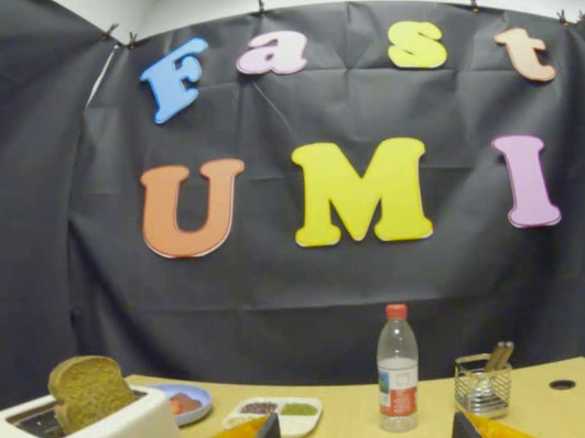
### What distance separates the point at x=390, y=274 from the camera (millimetres)? Answer in a sentence.
I'd say 848mm.

### I want the one farther from the camera, the blue plate at x=187, y=403 or the point at x=400, y=382. Answer in a sentence.
The blue plate at x=187, y=403 is the more distant one.

### Report the depth value at the point at x=246, y=319. Report lengths in millimetres. Answer in a sentence.
The camera is 874mm from the point at x=246, y=319.

### distance camera the point at x=202, y=199
Report lengths in millimetres. Tell me briefly.
Looks like 983mm.

### Are the camera and the point at x=343, y=216 less than 2000mm apart? Answer yes or no.
Yes

### Is the point at x=100, y=350 less than 1800mm away from where the picture was taken? Answer yes or no.
Yes

